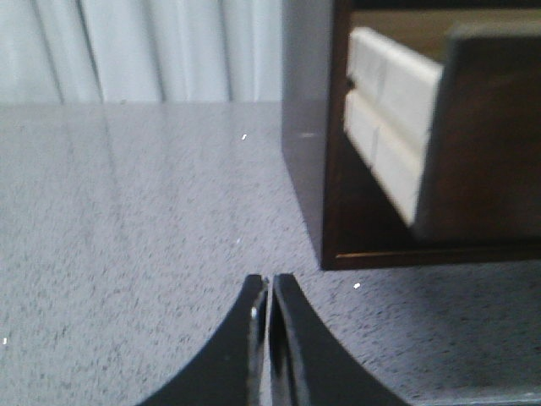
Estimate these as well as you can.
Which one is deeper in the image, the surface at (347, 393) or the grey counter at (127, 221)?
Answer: The grey counter at (127, 221)
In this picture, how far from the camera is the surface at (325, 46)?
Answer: 25.8 centimetres
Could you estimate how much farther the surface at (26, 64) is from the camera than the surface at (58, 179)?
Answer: 25.0 centimetres
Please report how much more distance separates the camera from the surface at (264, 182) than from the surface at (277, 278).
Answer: 35.2 centimetres
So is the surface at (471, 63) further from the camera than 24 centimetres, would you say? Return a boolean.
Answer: False
